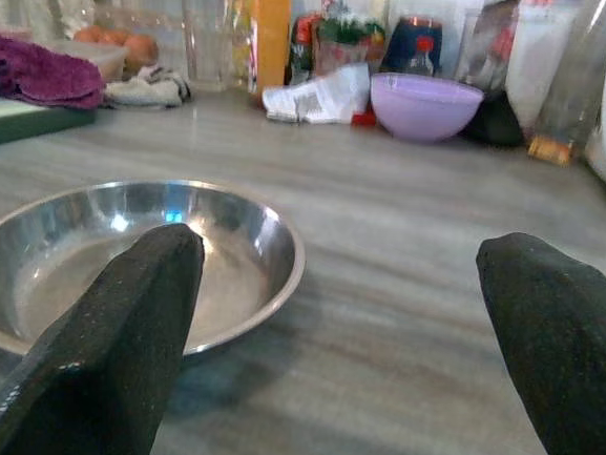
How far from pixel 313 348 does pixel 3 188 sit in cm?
26.7

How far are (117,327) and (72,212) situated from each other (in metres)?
0.211

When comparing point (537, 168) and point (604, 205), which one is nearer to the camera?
point (604, 205)

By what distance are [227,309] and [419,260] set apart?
13.8 centimetres

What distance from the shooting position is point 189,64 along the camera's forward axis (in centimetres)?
64.5

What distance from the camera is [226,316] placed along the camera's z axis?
202 millimetres

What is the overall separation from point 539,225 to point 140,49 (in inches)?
25.03

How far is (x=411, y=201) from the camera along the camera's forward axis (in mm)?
363

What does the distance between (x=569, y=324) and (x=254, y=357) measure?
15.1 centimetres

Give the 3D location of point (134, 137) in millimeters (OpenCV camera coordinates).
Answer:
(-174, -94, 437)

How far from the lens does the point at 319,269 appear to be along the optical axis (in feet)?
0.855

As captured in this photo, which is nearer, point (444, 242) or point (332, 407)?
point (332, 407)

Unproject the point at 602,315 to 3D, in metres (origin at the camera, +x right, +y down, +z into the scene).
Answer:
(0.045, 0.013, 0.064)

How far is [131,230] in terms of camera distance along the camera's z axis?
9.96 inches

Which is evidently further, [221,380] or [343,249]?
[343,249]

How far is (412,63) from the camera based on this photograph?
593 millimetres

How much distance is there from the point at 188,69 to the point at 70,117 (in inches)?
10.18

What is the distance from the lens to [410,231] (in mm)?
316

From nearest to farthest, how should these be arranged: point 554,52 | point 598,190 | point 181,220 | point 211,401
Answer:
point 211,401 < point 181,220 < point 598,190 < point 554,52

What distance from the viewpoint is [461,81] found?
59.5 centimetres

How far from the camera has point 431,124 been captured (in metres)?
0.494

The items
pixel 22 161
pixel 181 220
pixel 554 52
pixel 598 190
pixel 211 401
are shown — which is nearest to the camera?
pixel 211 401

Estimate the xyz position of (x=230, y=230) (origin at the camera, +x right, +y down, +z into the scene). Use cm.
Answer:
(-4.3, 0.2, 25.0)
